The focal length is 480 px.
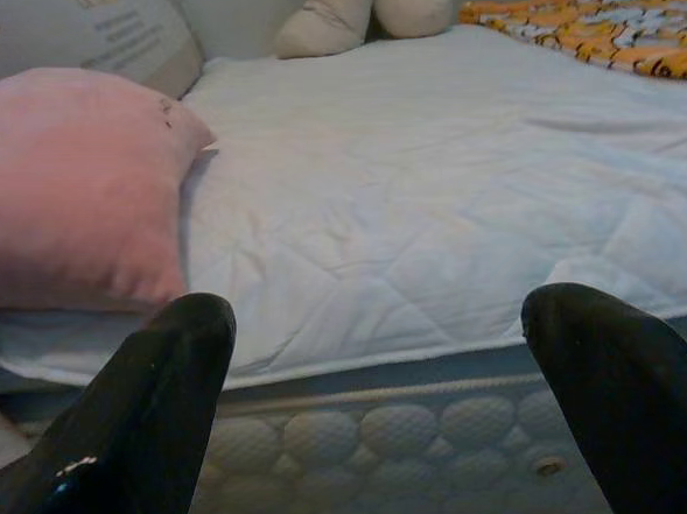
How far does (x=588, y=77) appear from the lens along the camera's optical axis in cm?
73.6

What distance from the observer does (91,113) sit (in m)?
0.431

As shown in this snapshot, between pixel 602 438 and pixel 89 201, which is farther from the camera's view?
pixel 89 201

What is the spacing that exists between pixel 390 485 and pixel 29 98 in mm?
484

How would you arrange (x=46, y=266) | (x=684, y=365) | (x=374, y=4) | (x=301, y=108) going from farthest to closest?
(x=374, y=4)
(x=301, y=108)
(x=46, y=266)
(x=684, y=365)

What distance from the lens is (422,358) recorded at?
1.234 ft

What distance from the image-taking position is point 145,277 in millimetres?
357

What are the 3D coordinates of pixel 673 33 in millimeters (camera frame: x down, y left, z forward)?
(-400, -589, 846)

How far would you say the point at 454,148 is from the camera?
0.573 m

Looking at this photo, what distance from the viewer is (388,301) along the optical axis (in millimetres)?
384

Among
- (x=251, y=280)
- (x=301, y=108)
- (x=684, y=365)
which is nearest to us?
(x=684, y=365)

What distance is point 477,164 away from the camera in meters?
0.521

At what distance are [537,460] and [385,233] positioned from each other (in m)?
0.247

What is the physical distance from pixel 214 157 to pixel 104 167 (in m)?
0.277

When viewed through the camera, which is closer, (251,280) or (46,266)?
(46,266)

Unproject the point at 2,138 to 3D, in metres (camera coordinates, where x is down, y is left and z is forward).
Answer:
(-0.092, 0.264, 0.367)

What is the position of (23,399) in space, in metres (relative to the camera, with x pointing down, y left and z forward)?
(0.118, 0.264, 0.389)

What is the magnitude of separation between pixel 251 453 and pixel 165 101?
39.2cm

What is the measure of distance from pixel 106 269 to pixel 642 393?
13.71 inches

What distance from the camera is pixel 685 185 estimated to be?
42.3 centimetres

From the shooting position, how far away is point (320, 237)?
438 mm

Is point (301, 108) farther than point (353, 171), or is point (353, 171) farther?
point (301, 108)

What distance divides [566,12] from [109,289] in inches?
51.14
